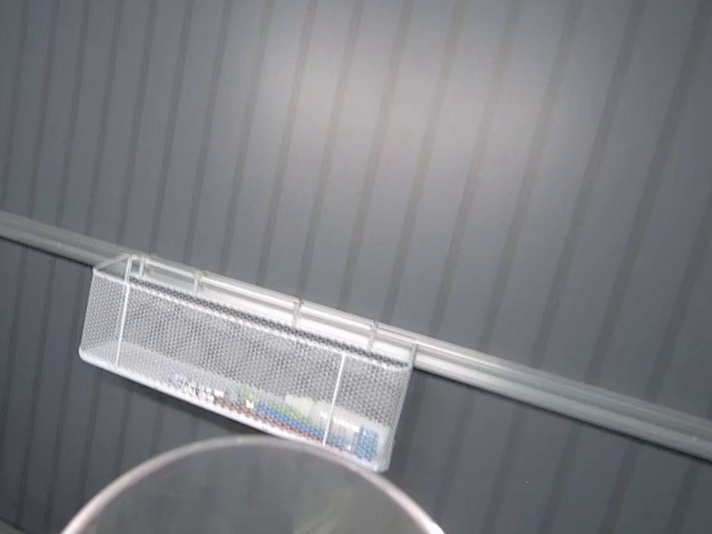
Give me the depth of the point at (53, 513). Reply in plain English.
Answer: The depth at the point at (53, 513) is 75.6cm.
the depth at the point at (706, 519)? Reply in plain English.
Answer: By my estimate, the point at (706, 519) is 62.2cm from the camera.
So how far away from us is the point at (666, 158) in this picture? Reply in plain English.
Answer: The camera is separated from the point at (666, 158) by 60.4cm.
How far away from the viewer does the point at (552, 413) sit? Reply in plain English.
Answer: The z-distance from the camera to the point at (552, 413) is 63.6cm.
How much is the distance from the point at (626, 324) to the point at (706, 519)? Reply in plain English.
Answer: A straight line from the point at (626, 324) to the point at (706, 519) would be 20.6cm long.
How far does the point at (643, 353) lie from the point of view of this shot? Reply in plain English.
Answer: Relative to the camera, the point at (643, 353) sits at a depth of 61.9cm.
In this image, is the point at (626, 324) over 38cm away from the camera? Answer yes or no.
Answer: Yes
From this vantage point, how far off is the point at (55, 459)? Reply in plain English.
Answer: Seen from the camera, the point at (55, 459) lies at a depth of 74.8cm.
